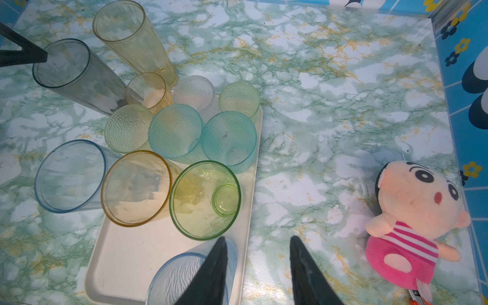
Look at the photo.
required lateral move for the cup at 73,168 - Left
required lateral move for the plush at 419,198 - Right
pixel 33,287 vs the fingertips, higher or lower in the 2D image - Lower
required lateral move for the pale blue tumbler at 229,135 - Left
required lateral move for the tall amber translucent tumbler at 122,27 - Left
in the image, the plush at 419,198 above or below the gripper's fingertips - Above
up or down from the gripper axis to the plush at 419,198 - Down
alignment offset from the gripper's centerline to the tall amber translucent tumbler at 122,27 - Left by 23.6 cm, then up by 13.0 cm
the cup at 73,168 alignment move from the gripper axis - Left by 22.9 cm, then down by 3.2 cm
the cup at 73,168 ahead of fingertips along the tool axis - 12.1 cm
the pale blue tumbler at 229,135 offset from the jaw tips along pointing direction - 16.4 cm
